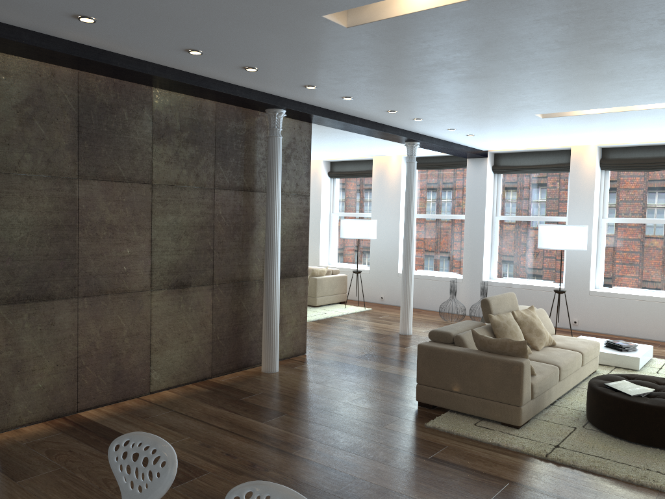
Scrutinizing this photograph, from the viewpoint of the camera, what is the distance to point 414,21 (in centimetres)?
368

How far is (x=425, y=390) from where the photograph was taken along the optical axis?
17.4ft

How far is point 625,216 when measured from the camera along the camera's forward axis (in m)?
9.32

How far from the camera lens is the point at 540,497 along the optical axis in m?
3.65

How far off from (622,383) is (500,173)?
20.1ft

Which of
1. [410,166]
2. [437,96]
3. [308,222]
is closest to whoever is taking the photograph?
[437,96]

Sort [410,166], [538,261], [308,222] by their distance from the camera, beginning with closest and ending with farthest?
[308,222]
[410,166]
[538,261]

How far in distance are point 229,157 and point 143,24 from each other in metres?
2.33

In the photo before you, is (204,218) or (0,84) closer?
(0,84)

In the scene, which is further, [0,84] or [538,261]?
[538,261]

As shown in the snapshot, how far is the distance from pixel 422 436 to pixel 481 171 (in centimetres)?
679

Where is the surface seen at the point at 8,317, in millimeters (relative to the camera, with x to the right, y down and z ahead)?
(-2508, 526, 4461)

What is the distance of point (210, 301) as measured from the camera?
6029mm

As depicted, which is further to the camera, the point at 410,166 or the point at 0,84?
the point at 410,166

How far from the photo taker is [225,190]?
6109mm

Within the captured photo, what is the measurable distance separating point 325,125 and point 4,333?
4299 mm

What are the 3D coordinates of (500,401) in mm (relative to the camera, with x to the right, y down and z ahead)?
(1420, 1288, 4870)

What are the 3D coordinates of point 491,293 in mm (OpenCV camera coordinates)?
(2867, 788, 10355)

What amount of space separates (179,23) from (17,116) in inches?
63.3

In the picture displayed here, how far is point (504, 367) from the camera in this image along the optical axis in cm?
483

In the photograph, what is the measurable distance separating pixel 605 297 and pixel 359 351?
437 centimetres

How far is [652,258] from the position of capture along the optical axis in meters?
9.06

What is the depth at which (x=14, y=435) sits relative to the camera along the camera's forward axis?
4423 millimetres
